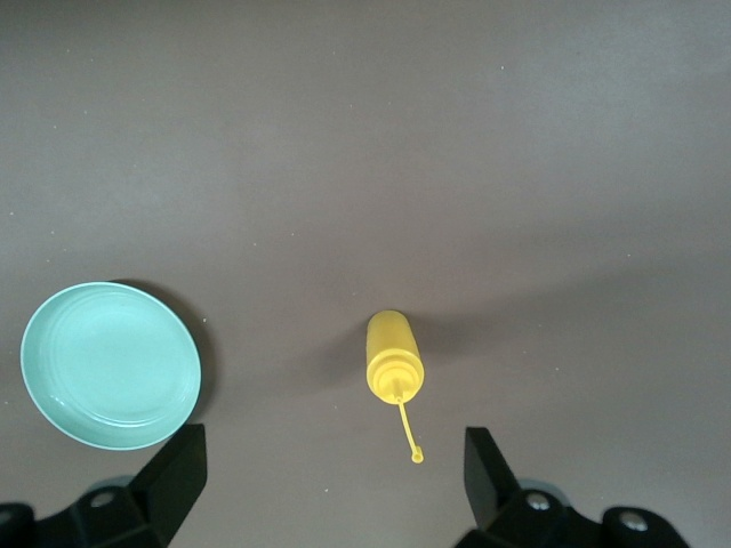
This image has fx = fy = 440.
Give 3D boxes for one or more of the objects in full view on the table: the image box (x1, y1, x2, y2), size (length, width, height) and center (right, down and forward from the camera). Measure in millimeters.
yellow squeeze bottle: [367, 311, 424, 464], [79, 45, 165], [23, 88, 424] mm

